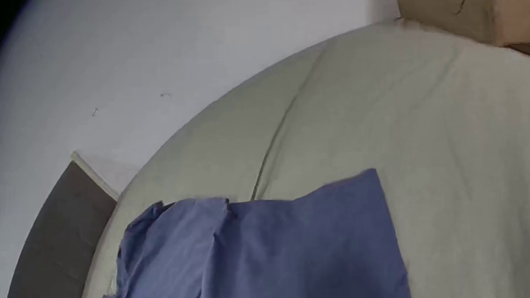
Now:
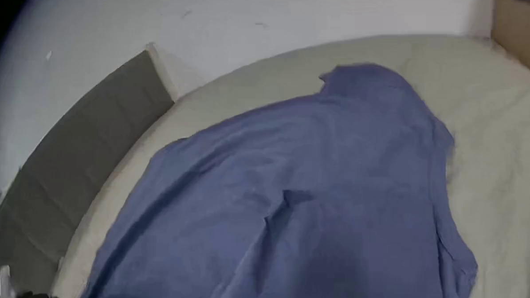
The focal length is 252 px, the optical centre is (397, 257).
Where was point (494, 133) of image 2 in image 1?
[421, 131]
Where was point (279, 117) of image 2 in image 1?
[186, 202]
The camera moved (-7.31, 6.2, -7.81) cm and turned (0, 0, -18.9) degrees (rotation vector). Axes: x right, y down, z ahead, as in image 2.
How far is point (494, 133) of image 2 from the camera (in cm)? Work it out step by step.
Match in image 1: (421, 131)
Lens distortion: too large to triangulate
Estimated depth ≈ 31.6 cm
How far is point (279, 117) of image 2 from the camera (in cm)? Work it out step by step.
Match in image 1: (186, 202)
Lens distortion: too large to triangulate
Estimated depth ≈ 37.3 cm
